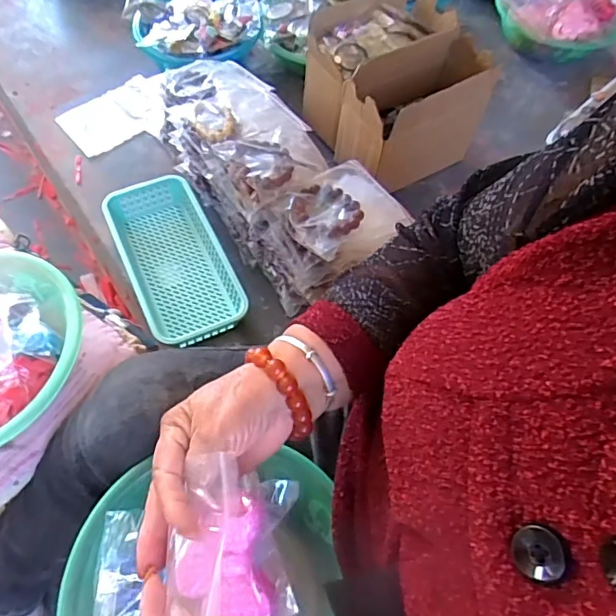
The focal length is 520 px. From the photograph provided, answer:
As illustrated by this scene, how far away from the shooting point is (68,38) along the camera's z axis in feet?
3.349

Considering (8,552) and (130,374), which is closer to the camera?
(130,374)

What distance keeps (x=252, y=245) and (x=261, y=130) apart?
159 mm

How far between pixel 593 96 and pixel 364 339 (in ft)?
2.656

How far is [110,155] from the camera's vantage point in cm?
85.6

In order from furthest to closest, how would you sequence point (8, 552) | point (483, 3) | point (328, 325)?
1. point (483, 3)
2. point (8, 552)
3. point (328, 325)

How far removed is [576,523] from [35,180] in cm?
113.0

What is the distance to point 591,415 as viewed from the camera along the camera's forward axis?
223 millimetres

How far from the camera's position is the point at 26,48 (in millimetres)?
979

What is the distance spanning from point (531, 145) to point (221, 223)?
589 millimetres

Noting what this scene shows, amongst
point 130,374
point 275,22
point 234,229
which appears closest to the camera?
point 130,374

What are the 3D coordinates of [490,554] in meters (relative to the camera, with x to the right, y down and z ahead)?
(0.081, 0.110, 0.240)

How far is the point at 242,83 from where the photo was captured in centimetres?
80.0

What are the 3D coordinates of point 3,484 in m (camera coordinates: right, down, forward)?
(-0.307, 0.178, 0.516)

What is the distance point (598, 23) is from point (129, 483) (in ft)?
3.643

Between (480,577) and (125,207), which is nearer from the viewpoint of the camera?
(480,577)

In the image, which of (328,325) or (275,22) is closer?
(328,325)

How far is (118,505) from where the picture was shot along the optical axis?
1.437 feet

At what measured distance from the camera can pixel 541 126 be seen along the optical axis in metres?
0.980

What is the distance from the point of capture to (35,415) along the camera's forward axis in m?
0.502

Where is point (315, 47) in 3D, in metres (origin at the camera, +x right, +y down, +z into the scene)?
(0.011, -0.399, 0.785)

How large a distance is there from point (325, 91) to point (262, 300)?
36.4cm

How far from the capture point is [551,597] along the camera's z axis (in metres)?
0.224
